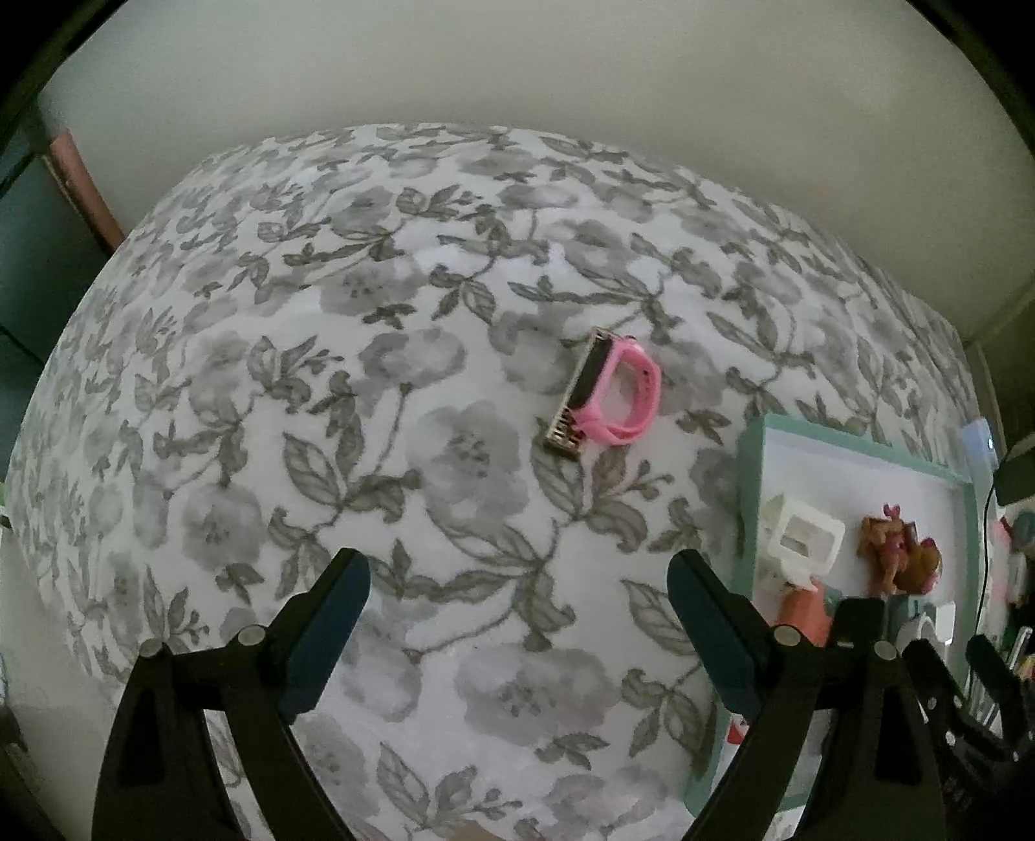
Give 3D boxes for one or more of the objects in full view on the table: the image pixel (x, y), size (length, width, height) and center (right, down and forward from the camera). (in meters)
pink wristwatch: [579, 416], [0.075, 0.049, 0.037], [0.052, -0.012, 0.208] m

